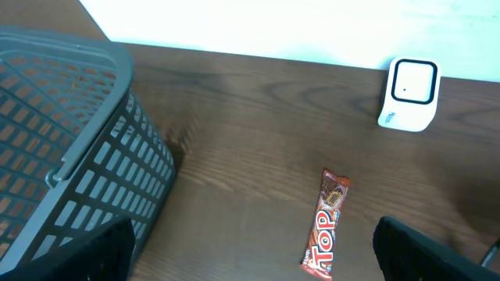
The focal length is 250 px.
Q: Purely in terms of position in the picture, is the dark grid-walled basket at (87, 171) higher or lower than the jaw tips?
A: higher
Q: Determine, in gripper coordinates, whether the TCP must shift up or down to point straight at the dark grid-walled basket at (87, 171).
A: down
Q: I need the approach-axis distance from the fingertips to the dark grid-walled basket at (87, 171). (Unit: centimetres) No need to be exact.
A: approximately 16 cm
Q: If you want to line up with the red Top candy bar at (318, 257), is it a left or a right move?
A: right
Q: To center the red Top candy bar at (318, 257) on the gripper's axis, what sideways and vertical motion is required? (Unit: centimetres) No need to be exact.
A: right 11 cm; down 28 cm
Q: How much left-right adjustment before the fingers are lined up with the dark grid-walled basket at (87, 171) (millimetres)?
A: left 180 mm
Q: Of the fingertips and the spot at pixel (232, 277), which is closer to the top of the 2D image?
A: the fingertips
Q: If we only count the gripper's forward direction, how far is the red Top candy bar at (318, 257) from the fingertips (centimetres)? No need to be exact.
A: approximately 22 cm
